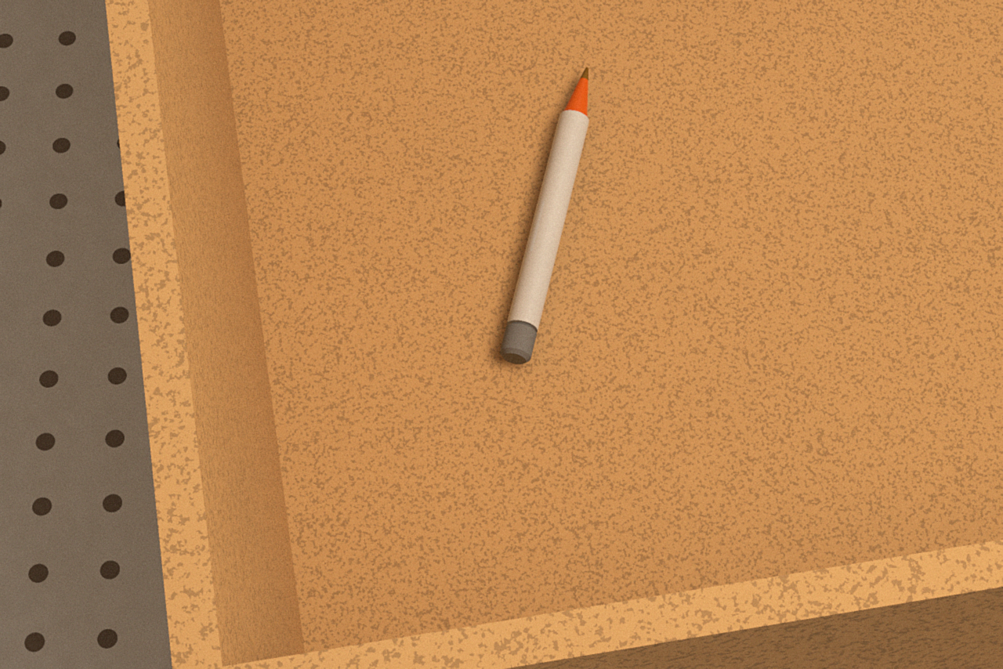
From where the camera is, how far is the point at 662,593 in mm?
479

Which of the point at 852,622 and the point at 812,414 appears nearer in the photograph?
the point at 852,622

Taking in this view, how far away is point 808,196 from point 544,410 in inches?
3.69

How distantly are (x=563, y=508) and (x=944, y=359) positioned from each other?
105 millimetres

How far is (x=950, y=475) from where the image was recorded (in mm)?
492

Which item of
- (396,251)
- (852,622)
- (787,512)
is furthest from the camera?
(396,251)

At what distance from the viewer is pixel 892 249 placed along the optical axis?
520mm

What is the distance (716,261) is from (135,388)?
15.3 centimetres

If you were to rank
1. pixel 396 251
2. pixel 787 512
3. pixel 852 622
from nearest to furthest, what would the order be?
pixel 852 622, pixel 787 512, pixel 396 251

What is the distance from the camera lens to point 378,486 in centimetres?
49.1

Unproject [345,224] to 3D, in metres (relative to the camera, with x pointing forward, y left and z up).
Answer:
(0.523, 0.041, 0.029)

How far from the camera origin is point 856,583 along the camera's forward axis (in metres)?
0.252

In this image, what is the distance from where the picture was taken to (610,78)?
0.543 meters

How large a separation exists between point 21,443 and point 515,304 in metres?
0.129

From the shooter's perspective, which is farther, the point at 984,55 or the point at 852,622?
the point at 984,55

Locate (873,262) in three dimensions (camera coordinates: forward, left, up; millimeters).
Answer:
(518, -97, 19)

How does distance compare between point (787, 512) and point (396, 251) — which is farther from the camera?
point (396, 251)

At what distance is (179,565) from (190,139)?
108 millimetres

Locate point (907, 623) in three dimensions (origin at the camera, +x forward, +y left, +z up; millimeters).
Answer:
(260, -53, -38)

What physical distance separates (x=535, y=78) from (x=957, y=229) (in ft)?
0.394

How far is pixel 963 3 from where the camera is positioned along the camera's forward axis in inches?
21.81

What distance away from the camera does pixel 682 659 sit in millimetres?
257

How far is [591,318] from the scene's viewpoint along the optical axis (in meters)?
0.511
